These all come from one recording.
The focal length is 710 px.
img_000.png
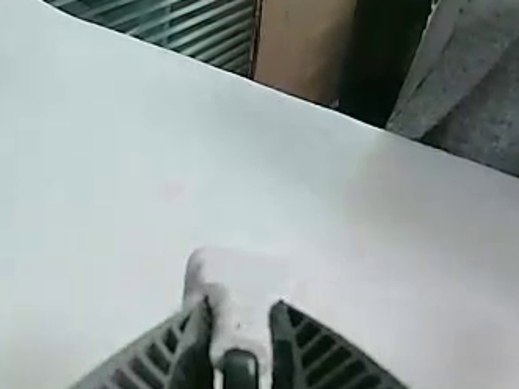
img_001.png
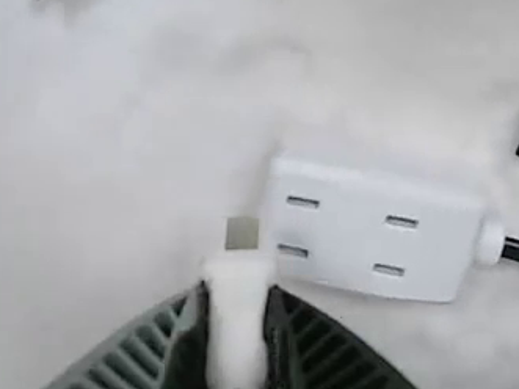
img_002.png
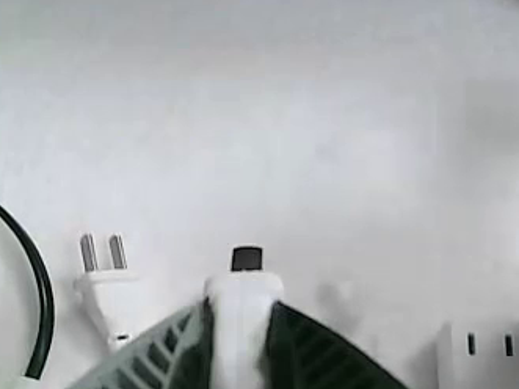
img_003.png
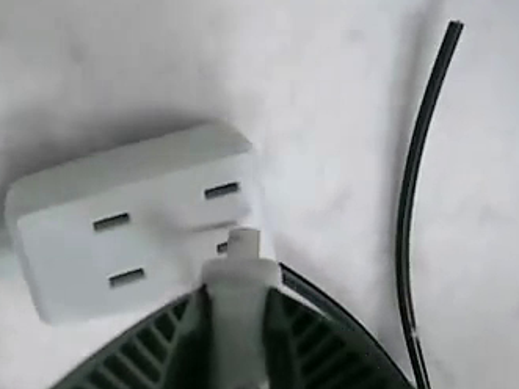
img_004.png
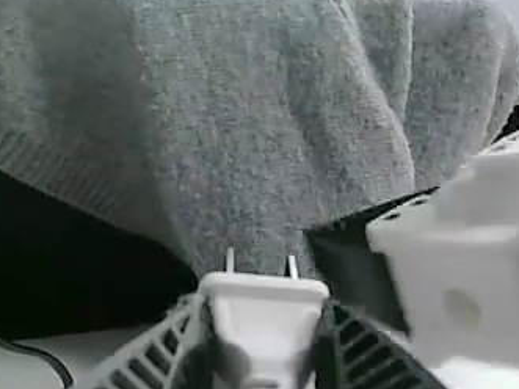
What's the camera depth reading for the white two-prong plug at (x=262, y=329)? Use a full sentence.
Looking through the camera, the white two-prong plug at (x=262, y=329) is about 12.5 cm away.

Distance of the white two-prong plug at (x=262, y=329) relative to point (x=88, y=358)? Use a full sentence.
The direct distance between point (x=88, y=358) and the white two-prong plug at (x=262, y=329) works out to 27.6 cm.

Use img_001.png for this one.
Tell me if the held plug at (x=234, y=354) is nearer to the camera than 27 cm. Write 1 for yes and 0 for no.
1

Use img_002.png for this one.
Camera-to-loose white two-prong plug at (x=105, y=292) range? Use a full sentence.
The loose white two-prong plug at (x=105, y=292) lies at roughly 24.4 cm from the camera.

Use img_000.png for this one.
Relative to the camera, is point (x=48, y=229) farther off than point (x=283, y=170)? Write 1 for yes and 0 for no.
0

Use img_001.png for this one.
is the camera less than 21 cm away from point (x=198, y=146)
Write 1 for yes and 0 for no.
1

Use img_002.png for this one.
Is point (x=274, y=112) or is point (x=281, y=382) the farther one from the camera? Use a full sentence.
As for point (x=274, y=112) and point (x=281, y=382), the farther away is point (x=274, y=112).

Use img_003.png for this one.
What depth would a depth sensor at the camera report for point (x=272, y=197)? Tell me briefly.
Looking through the camera, point (x=272, y=197) is about 16.4 cm away.

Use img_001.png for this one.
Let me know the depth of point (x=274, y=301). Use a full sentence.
Relative to the camera, point (x=274, y=301) sits at a depth of 12.8 cm.

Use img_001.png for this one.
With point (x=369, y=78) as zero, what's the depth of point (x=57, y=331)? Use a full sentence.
From the viewpoint, point (x=57, y=331) is farther than point (x=369, y=78) by approximately 2.9 cm.

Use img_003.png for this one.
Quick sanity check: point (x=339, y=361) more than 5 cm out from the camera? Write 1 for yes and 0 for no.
1

